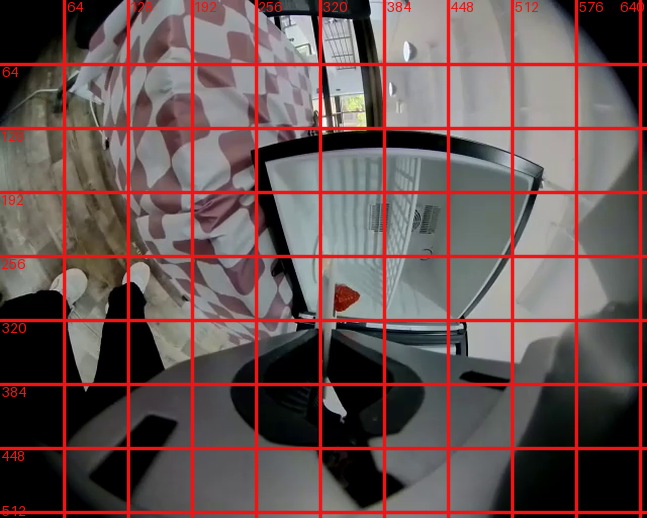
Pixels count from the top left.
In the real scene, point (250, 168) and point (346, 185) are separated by 0.249 m, point to point.
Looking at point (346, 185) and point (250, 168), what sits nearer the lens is point (250, 168).
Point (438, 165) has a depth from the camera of 0.290 m.
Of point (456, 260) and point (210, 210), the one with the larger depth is point (456, 260).
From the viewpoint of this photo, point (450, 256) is 0.355 m away.
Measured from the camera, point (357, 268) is 0.516 m away.
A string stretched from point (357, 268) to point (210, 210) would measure 0.448 m.
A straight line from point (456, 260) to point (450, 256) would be 0.032 m long.
